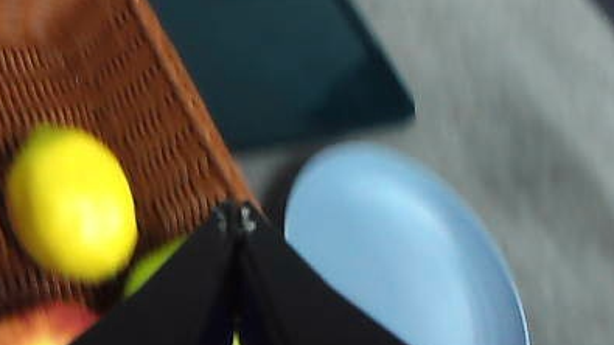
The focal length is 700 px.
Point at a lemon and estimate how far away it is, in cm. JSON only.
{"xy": [70, 199], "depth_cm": 31.3}
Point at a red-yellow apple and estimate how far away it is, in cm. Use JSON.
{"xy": [34, 334], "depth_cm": 25.7}
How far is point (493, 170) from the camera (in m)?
0.621
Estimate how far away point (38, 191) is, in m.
0.314
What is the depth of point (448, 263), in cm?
51.3
